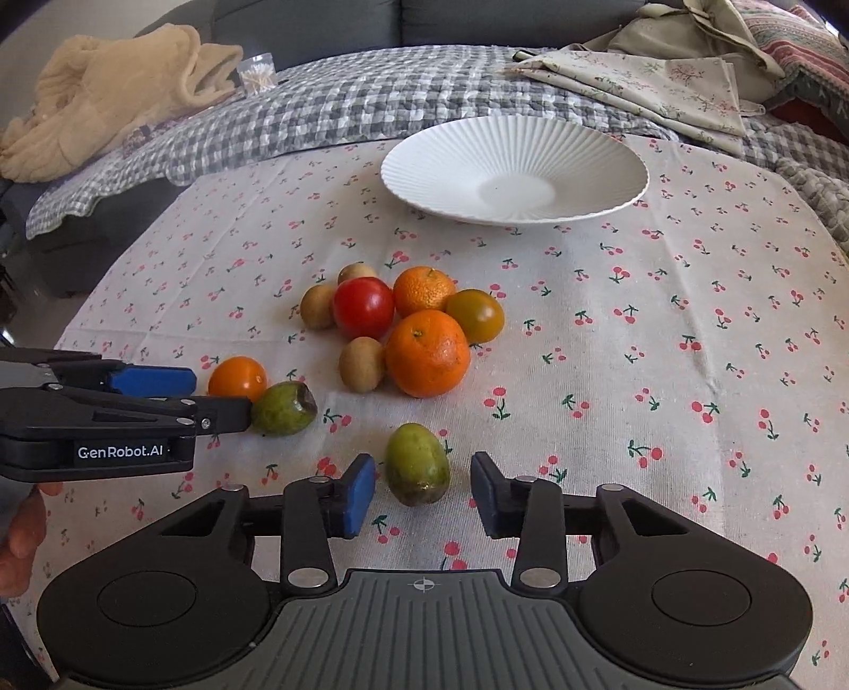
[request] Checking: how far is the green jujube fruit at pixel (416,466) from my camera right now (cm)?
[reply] About 16.0 centimeters.
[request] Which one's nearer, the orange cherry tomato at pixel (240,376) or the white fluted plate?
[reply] The orange cherry tomato.
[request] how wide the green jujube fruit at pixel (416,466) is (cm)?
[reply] About 2.7 centimeters.
